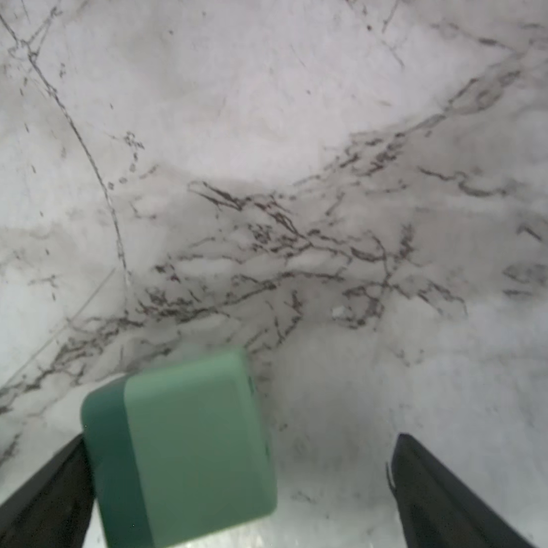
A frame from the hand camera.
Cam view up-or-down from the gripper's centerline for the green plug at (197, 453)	up
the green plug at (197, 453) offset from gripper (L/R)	left: 11 millimetres
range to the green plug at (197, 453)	80 millimetres
